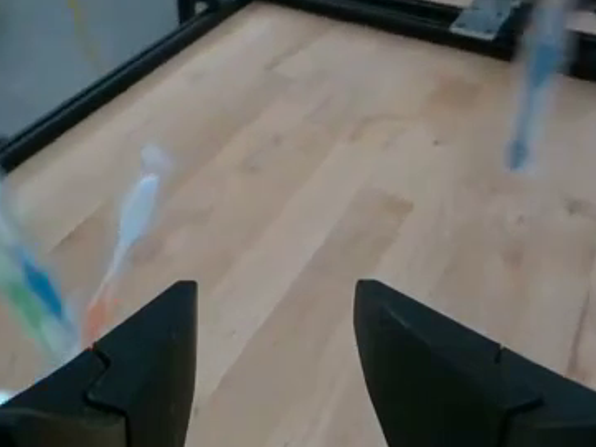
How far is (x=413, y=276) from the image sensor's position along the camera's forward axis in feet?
1.40

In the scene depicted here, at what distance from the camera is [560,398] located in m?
0.07

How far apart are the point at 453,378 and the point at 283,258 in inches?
14.19

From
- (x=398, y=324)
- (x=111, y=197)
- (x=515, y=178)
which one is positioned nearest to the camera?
(x=398, y=324)

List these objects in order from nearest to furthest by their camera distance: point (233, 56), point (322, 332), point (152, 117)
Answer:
1. point (322, 332)
2. point (152, 117)
3. point (233, 56)

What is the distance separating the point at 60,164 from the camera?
49.9cm

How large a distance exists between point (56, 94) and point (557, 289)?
2.10 m

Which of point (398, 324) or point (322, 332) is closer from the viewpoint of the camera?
point (398, 324)

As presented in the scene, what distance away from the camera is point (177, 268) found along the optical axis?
1.376 ft

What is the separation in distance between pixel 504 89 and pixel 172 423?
60.5cm

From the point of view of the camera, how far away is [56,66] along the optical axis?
2.22 m

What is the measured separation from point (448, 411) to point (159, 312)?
4.5cm

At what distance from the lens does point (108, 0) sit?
2670mm

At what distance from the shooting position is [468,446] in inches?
2.78

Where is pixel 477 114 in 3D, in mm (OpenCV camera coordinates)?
(182, -113, 575)

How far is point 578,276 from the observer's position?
43.3 centimetres

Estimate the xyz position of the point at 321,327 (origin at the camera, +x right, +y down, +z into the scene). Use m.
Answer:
(0.015, 0.074, 0.390)

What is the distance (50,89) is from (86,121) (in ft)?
5.91

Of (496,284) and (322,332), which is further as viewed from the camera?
(496,284)

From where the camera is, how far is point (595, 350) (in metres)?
0.39

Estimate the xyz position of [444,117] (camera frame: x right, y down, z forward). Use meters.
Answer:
(0.148, -0.109, 0.569)

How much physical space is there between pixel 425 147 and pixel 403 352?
1.535ft

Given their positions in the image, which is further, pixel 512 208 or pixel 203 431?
pixel 512 208
